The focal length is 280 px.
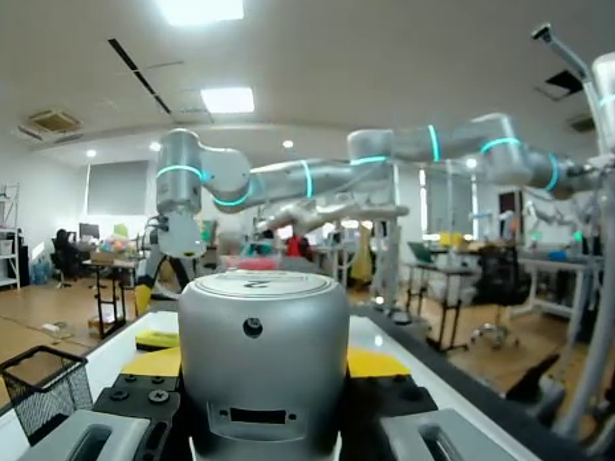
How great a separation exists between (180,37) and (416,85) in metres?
2.490

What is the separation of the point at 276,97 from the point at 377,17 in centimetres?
174.5

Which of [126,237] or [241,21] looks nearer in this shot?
[241,21]

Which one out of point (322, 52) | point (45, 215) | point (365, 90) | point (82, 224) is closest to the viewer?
point (322, 52)

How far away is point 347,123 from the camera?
397.9cm

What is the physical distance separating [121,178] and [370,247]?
4.651 m

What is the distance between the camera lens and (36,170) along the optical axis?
3162 mm

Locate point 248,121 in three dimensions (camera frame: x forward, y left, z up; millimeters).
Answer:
(3826, 830, 1605)

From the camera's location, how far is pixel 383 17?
5.551 ft

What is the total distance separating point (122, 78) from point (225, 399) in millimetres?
3286

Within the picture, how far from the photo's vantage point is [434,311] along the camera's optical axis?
3.136 metres

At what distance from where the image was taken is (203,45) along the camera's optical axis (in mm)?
1970

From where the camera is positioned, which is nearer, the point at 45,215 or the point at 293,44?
the point at 293,44

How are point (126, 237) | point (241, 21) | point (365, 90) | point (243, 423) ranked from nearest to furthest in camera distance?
point (243, 423) → point (241, 21) → point (126, 237) → point (365, 90)

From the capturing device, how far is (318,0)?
1.539 meters

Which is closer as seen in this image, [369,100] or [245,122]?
[369,100]

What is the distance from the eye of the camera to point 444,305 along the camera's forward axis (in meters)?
2.006

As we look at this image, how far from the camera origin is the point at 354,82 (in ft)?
9.226

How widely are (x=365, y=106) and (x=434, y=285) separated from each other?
105.97 inches

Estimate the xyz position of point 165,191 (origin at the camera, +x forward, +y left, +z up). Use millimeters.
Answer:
(499, 278, 78)

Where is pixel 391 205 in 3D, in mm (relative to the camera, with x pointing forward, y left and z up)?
(2153, -669, 191)

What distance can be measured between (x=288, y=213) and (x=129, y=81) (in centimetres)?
236.0

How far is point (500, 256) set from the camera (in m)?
2.220
